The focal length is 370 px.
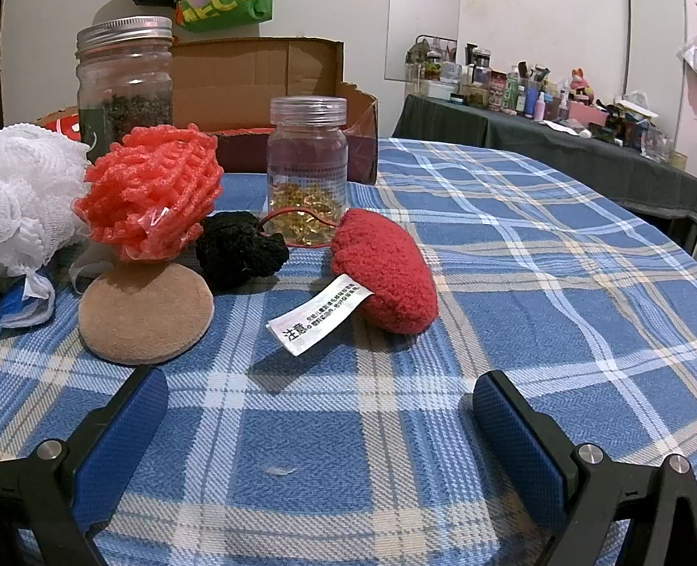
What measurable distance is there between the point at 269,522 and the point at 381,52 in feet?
4.902

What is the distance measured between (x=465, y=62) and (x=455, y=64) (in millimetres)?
75

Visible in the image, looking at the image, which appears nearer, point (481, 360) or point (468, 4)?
point (481, 360)

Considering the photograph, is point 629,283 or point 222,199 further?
point 222,199

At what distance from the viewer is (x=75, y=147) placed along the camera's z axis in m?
0.135

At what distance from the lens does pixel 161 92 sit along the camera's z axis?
162 millimetres

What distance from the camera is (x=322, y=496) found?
81mm

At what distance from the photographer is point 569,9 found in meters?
1.143

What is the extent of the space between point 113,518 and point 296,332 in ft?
0.242

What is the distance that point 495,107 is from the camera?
1.184m

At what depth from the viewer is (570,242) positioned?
0.220 metres

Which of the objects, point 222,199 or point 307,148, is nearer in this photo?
point 307,148

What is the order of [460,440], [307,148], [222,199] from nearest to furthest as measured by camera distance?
[460,440], [307,148], [222,199]

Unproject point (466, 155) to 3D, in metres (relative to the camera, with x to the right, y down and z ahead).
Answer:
(0.159, -0.167, 0.456)

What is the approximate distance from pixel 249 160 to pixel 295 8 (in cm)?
123.4

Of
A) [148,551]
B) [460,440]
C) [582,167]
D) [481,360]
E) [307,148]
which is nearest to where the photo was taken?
[148,551]

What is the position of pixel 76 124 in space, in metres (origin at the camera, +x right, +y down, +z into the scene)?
(-0.346, -0.203, 0.350)

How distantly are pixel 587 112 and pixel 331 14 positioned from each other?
1073 millimetres

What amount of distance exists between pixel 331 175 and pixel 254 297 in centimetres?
7.7

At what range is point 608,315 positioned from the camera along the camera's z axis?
0.520ft

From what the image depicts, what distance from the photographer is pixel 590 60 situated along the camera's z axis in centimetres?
127.9

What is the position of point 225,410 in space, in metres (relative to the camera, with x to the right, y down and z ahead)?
(-0.036, 0.038, 0.101)

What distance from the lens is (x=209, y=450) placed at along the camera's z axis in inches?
3.45
